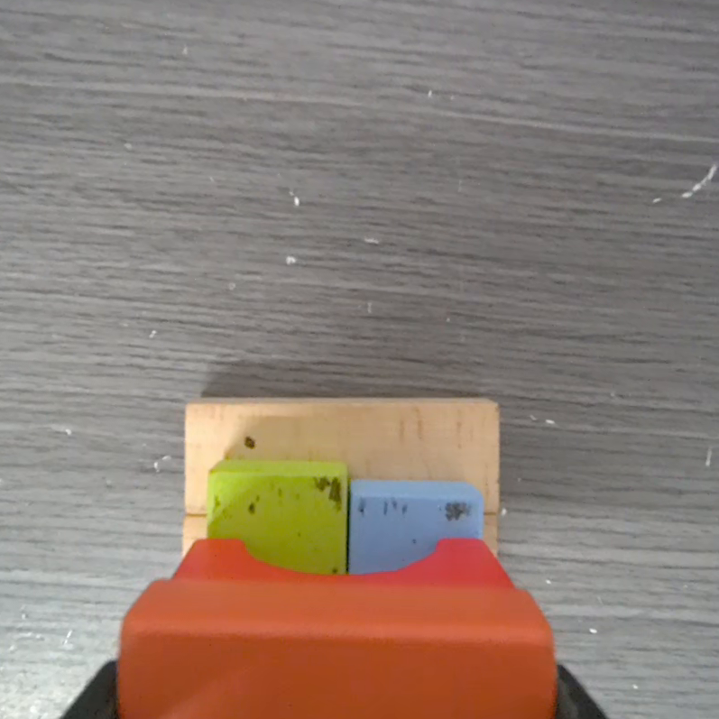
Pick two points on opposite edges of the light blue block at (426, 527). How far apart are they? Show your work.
Physical size ≈ 2.8 cm
Opposite edges: (349, 526), (483, 529)
Apparent size = √((483 - 349)² + (529 - 526)²) = 134 px
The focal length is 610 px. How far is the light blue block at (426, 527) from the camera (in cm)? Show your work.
Distance from the camera = focal length · physical size / apparent size = 610 · 2.8 / 134 = 12.7 cm
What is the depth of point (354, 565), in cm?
12.5
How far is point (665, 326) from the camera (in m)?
0.16
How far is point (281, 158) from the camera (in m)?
0.16
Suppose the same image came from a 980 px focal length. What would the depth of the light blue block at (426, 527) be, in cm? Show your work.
Distance from the camera = focal length · physical size / apparent size = 980 · 2.8 / 134 = 20.5 cm
